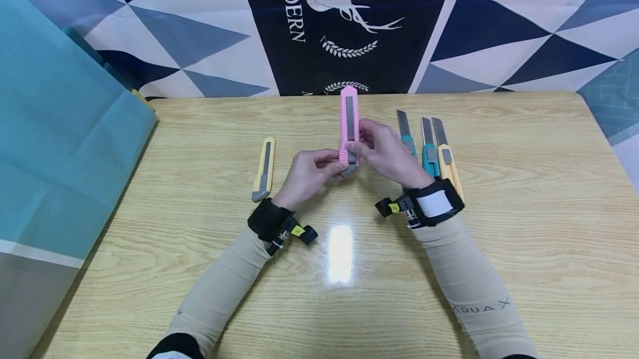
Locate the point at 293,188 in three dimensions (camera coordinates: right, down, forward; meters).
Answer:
(-0.039, 0.015, 0.400)

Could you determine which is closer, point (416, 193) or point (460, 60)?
point (416, 193)

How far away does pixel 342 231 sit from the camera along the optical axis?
473 millimetres

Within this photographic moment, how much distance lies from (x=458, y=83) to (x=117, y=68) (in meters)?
0.726

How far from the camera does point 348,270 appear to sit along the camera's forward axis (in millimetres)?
445

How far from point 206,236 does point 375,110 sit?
1.486 feet

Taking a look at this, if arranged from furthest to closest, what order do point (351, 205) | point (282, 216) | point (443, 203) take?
point (351, 205), point (282, 216), point (443, 203)

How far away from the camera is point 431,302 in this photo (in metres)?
0.415

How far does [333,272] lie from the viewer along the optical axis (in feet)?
1.461

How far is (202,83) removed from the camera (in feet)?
1.955

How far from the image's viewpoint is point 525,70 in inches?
19.81

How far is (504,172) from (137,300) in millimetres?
693

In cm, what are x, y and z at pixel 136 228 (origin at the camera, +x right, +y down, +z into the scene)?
(-34.6, 10.2, 50.6)

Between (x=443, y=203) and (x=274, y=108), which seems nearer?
(x=443, y=203)

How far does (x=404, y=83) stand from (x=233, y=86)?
1.272 ft

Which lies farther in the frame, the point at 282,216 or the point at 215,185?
the point at 215,185

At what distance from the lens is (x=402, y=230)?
46.6 centimetres

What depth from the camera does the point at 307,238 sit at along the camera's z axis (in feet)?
1.387

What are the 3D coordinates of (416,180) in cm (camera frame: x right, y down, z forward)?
(12.9, 0.1, 35.2)

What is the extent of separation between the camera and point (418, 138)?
21.31 inches

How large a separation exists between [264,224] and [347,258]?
0.532 ft

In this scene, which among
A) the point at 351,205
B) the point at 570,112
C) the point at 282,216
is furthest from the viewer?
the point at 570,112

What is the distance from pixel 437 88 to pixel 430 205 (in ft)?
1.247
